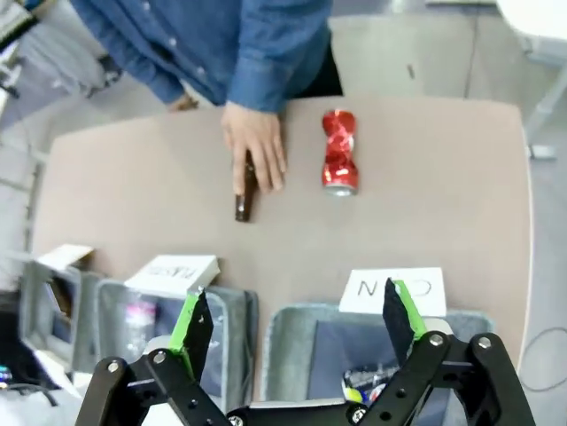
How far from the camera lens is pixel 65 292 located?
64.4 cm

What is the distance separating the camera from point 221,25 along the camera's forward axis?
17.29 inches

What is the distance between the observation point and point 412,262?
446mm

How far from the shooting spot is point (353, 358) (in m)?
0.436

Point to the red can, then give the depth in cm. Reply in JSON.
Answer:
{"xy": [338, 152], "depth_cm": 47.4}

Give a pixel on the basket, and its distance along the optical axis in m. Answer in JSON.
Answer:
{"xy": [286, 335], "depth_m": 0.440}

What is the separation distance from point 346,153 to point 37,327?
2.763 feet

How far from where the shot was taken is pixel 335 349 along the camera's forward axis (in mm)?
447

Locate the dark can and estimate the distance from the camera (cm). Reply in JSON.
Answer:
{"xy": [371, 386], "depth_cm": 38.1}

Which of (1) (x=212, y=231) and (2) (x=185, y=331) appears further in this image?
(1) (x=212, y=231)

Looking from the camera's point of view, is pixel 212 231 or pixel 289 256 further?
pixel 212 231

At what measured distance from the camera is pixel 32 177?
6.931ft

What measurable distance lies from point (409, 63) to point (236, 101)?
126.1 cm

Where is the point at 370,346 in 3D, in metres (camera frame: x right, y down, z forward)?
(0.125, 0.184, 0.432)

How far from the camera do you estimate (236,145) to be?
509 millimetres

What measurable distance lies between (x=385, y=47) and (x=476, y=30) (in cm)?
53.5

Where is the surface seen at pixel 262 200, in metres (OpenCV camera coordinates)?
(-0.035, -0.031, 0.545)

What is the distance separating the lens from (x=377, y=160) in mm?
494

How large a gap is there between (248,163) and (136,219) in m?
0.287
